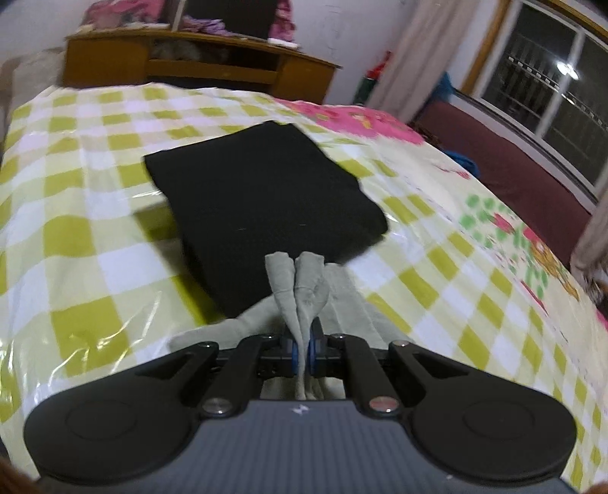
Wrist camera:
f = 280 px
The distance of the surface at (214, 408) from the surface at (516, 165) is about 223.4 cm.
The segment joining the surface at (238, 56) and the surface at (516, 168) has a length of 193.0 cm.
Looking through the camera, the surface at (61, 219) is about 21.3 cm away.
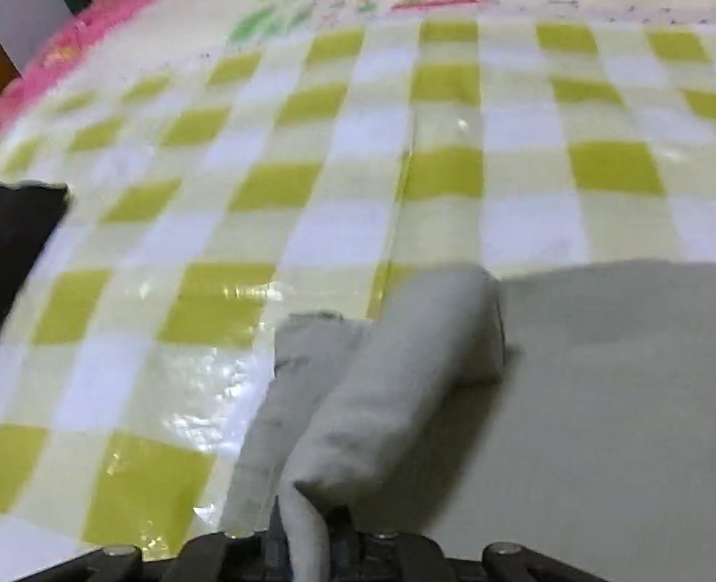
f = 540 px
The distance of the surface at (594, 190) from the surface at (123, 211) is about 32.6 cm.
The segment joining the surface at (508, 78) and the surface at (491, 520) has a length of 35.7 cm.
Looking through the camera, the surface at (123, 211) is about 39.1 cm away.
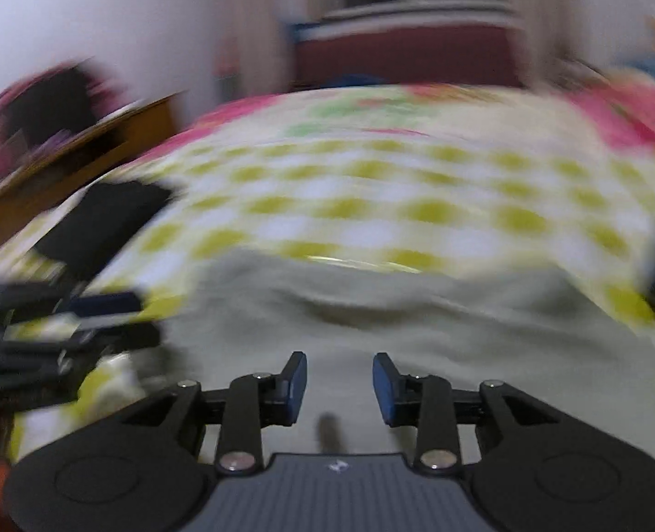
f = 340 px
The distance of the surface at (477, 49) from the surface at (554, 52) is about 47.3 cm.
The segment joining the surface at (374, 94) and the surface at (576, 199) has a length of 87.2 cm.
Looking through the camera, the surface at (554, 52) is about 135.0 cm away.
